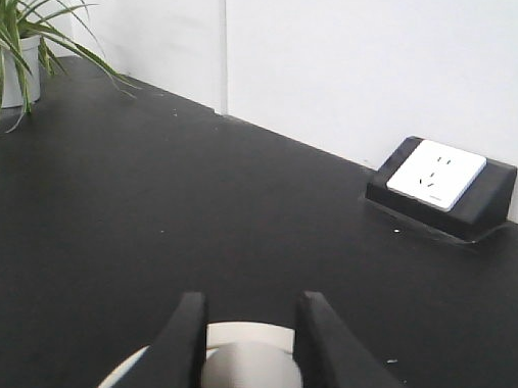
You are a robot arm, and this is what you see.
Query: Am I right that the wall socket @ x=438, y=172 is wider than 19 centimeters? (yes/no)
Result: No
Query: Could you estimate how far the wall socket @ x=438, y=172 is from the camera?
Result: About 63.1 centimeters.
